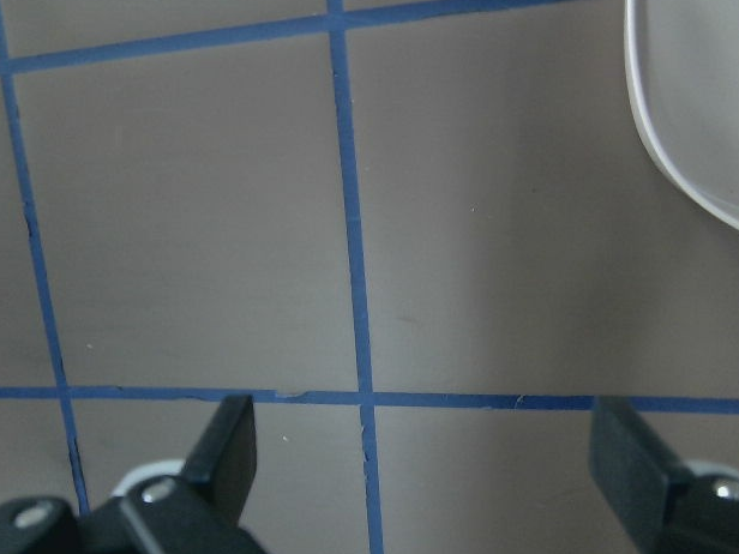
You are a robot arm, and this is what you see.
What's the z-distance of the spot at x=148, y=19 from the camera? Round it. Tell me briefly. About 36cm from the camera.
Quick one: depth of the spot at x=508, y=547? Round it. Tell me briefly. 36cm, roughly.
Between the spot at x=37, y=49 and the spot at x=463, y=80, what's closest to the camera? Tell me briefly. The spot at x=463, y=80, I think.
How far from the camera would you say the spot at x=590, y=531 is? Round it. Tell me briefly. About 34cm.
How far into the scene is the spot at x=355, y=385, counting from the camera? Round it. Tell me briefly. 36cm, roughly.
Tell me the distance from the viewpoint to the spot at x=34, y=180. Round it. Tell me briefly. Roughly 39cm from the viewpoint.
